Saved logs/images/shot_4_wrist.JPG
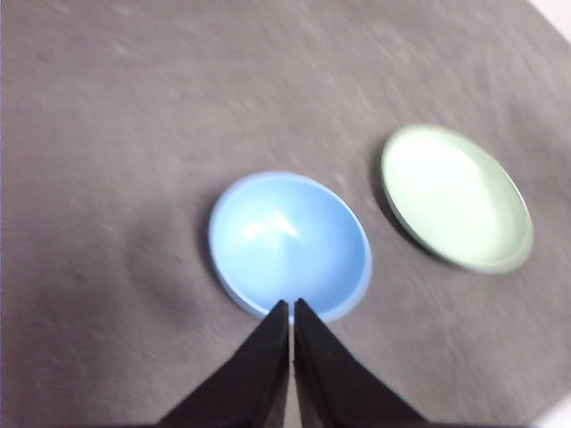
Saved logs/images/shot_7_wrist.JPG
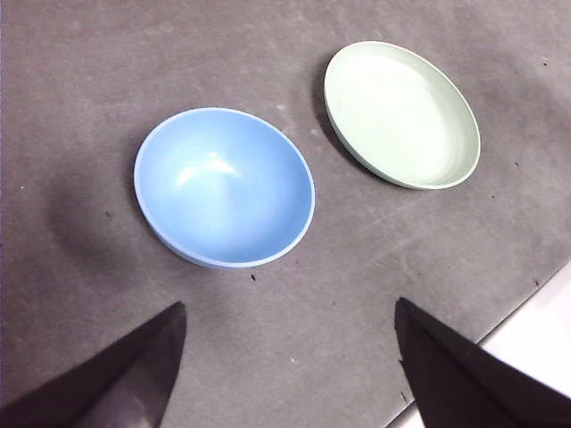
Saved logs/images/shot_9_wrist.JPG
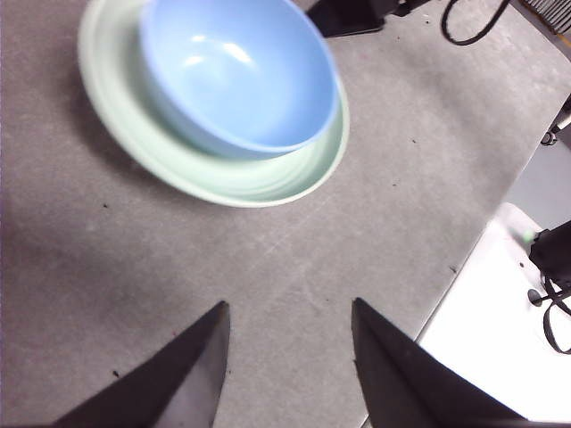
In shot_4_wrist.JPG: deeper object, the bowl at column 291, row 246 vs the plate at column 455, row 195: The plate
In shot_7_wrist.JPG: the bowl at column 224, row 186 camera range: 355 millimetres
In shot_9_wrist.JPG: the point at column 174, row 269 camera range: 305 millimetres
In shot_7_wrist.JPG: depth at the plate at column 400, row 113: 485 millimetres
